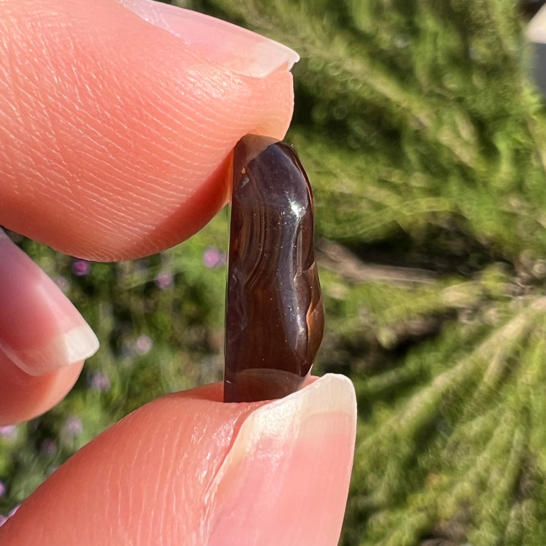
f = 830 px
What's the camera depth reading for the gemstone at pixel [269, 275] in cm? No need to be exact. 6 centimeters.
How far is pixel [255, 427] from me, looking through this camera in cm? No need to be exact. 6 centimeters.
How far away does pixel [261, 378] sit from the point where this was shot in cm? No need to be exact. 6 centimeters.
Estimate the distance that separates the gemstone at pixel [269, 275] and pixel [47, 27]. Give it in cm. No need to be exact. 2 centimeters.
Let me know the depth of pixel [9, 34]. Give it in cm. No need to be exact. 6 centimeters.
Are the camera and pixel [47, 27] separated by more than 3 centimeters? Yes.
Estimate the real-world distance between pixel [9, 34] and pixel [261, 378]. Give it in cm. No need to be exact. 3 centimeters.
